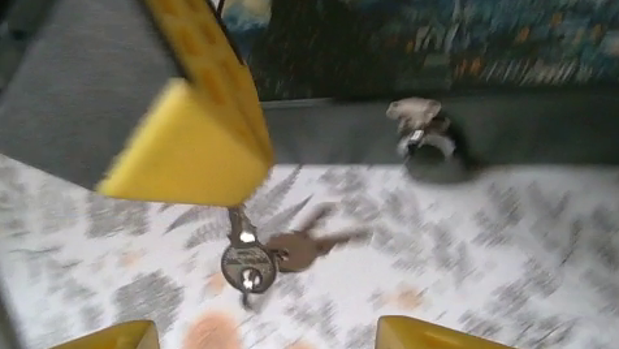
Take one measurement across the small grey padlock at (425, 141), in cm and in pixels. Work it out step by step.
Actual span ≈ 2.8 cm
Endpoints: (398, 151), (450, 133)
Span in the image = √((450 − 398)² + (151 − 133)²) = 55 px
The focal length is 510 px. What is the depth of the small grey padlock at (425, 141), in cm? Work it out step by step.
Distance = focal length × actual span / span in the image = 510 × 2.8 / 55 = 26.0 cm
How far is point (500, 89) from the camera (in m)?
0.21
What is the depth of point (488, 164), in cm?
28.1
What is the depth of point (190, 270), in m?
0.34
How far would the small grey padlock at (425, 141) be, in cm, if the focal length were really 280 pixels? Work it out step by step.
Distance = focal length × actual span / span in the image = 280 × 2.8 / 55 = 14.3 cm
